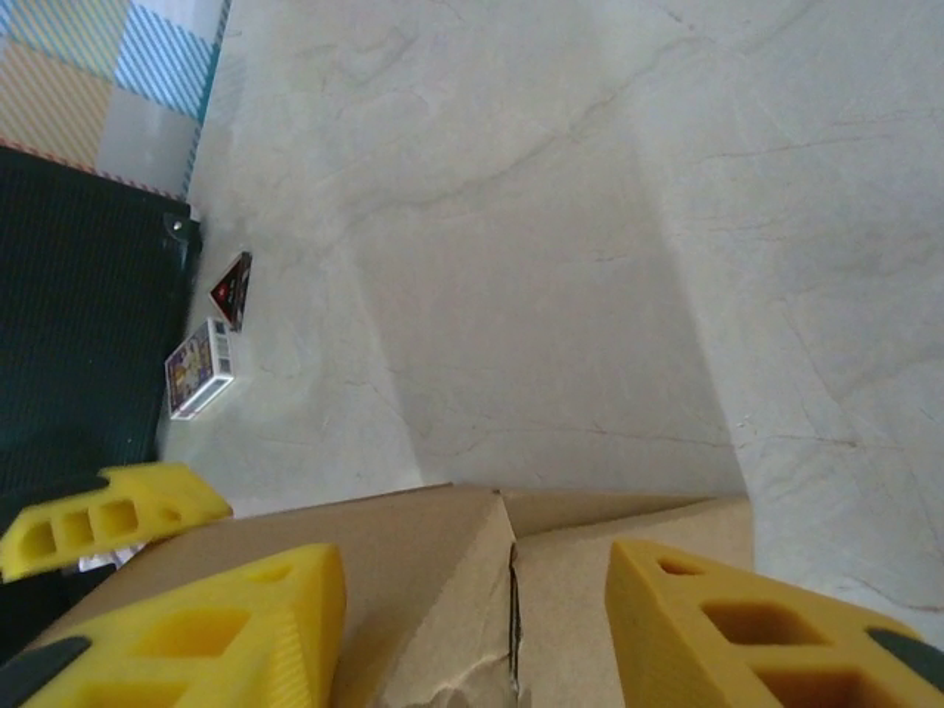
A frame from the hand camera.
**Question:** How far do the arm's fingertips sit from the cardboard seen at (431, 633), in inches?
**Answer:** 0.4 inches

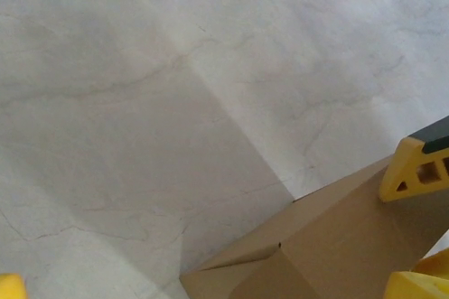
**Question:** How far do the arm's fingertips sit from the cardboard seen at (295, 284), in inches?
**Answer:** 3.6 inches

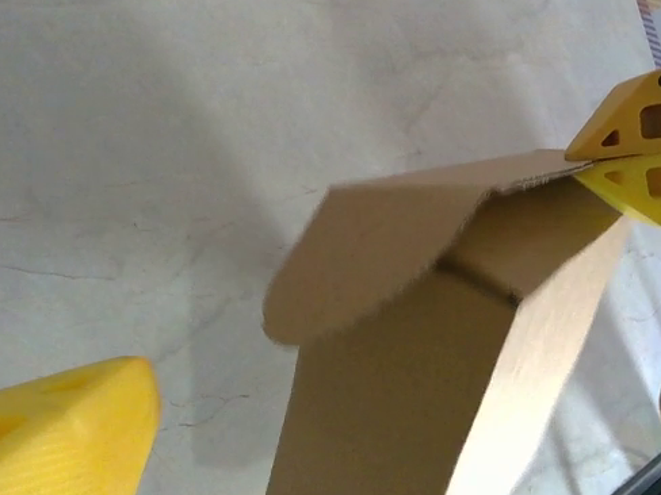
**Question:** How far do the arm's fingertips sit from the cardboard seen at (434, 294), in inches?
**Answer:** 1.2 inches

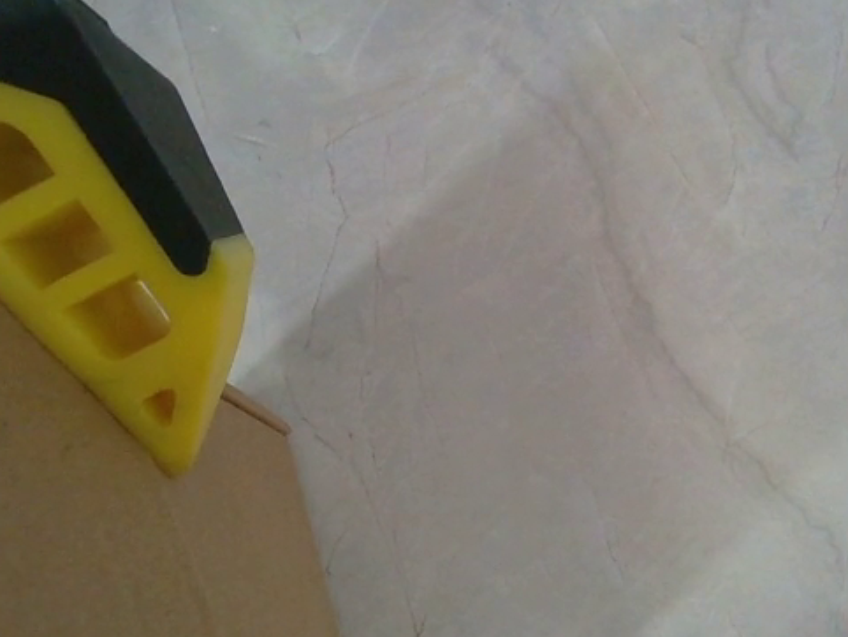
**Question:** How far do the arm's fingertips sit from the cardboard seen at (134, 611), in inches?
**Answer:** 1.9 inches

